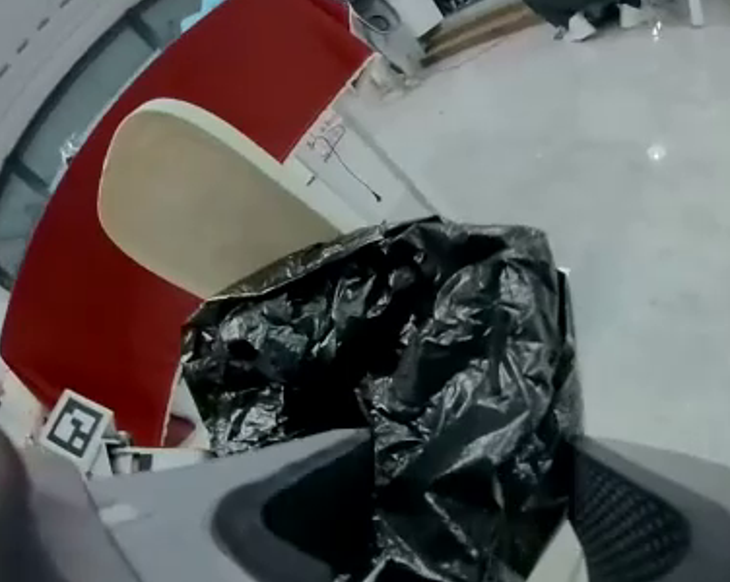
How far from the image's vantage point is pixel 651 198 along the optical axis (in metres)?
0.432

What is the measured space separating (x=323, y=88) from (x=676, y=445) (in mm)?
840

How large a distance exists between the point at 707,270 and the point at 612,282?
19.1 cm

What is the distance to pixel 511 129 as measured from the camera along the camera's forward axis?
0.970 metres

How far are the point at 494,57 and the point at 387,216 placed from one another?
158.6cm

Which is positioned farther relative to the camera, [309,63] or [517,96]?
[517,96]

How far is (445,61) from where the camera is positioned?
92.98 inches

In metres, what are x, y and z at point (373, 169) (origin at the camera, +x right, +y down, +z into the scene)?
(0.025, -0.665, 1.582)

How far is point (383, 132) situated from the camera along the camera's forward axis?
208.9cm

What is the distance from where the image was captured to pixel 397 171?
0.673m

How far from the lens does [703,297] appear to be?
0.923 ft

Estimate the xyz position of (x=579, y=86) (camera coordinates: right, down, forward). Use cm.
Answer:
(78.3, -85.1, 81.3)

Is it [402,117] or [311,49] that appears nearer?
[311,49]

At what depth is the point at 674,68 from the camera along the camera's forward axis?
1.629 feet

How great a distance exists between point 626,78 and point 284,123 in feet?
3.868

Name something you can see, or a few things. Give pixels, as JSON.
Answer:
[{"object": "bag", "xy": [424, 371]}]

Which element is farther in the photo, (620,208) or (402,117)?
(402,117)

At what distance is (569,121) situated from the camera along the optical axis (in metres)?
0.753
